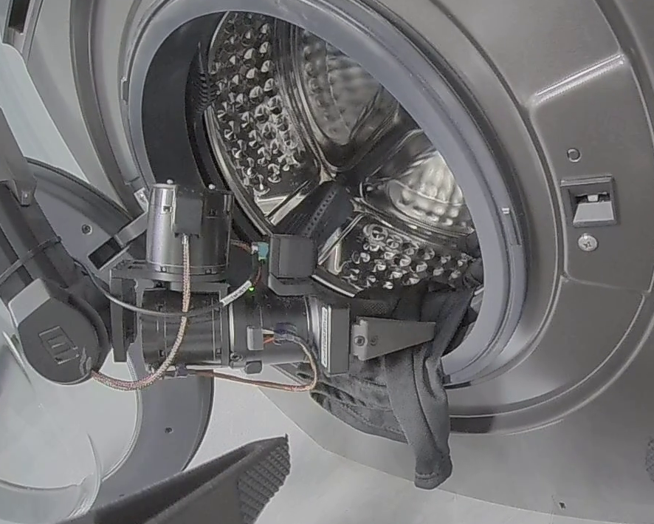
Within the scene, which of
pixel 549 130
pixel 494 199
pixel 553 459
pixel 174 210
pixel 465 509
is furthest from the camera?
pixel 465 509

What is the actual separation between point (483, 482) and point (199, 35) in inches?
20.81

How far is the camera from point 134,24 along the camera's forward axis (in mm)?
228

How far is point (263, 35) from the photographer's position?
499mm

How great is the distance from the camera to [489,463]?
345mm

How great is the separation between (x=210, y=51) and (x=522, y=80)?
263 millimetres

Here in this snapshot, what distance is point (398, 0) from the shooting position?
127 millimetres

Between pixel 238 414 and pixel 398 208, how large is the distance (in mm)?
635

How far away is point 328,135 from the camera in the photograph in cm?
60.9

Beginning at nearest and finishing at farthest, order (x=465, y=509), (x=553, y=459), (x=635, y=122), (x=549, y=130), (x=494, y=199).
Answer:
(x=635, y=122) → (x=549, y=130) → (x=494, y=199) → (x=553, y=459) → (x=465, y=509)

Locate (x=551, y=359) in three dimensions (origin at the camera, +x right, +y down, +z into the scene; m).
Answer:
(0.131, 0.062, 0.200)

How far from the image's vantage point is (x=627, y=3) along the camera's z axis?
0.075m

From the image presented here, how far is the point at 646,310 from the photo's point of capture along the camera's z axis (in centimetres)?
13.6

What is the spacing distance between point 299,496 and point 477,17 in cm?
74.0

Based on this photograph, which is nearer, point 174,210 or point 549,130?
point 549,130

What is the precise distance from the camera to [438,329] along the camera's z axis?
27.2cm

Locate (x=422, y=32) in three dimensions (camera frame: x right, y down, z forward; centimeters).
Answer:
(3.2, -8.8, 13.0)

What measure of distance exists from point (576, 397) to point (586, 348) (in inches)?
2.07

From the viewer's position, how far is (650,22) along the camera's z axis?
0.240ft

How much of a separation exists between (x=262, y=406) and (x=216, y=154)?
654 mm

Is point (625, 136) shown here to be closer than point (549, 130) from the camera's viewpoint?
Yes

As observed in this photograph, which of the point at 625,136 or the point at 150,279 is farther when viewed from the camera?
the point at 150,279

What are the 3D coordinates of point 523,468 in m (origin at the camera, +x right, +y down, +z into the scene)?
(0.180, 0.211, 0.317)
